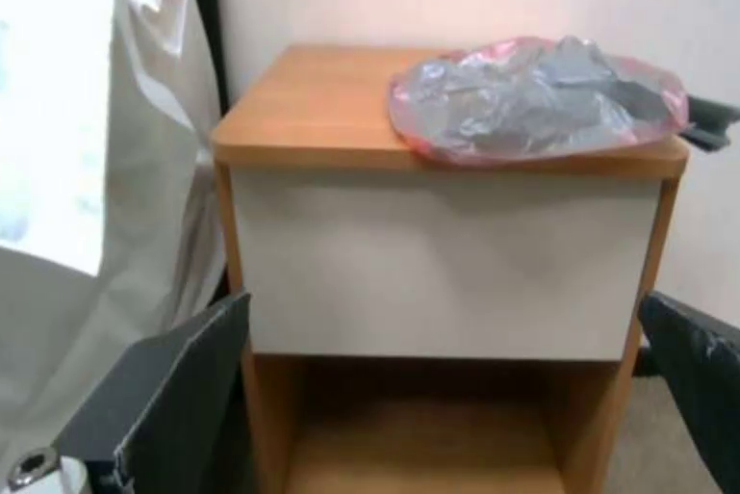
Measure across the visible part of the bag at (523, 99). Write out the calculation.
Actual span ≈ 23.5 cm
Endpoints: (389, 113), (680, 84)
Apparent span = √((680 − 389)² + (113 − 84)²) = 292 px
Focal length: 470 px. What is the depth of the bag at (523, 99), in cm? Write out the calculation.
Depth = focal length × actual span ÷ apparent span = 470 × 23.5 ÷ 292 = 37.8 cm
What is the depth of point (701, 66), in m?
0.666
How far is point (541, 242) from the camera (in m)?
0.409
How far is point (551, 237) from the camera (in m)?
0.407
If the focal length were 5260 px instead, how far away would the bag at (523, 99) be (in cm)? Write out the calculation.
Depth = focal length × actual span ÷ apparent span = 5260 × 23.5 ÷ 292 = 423.3 cm
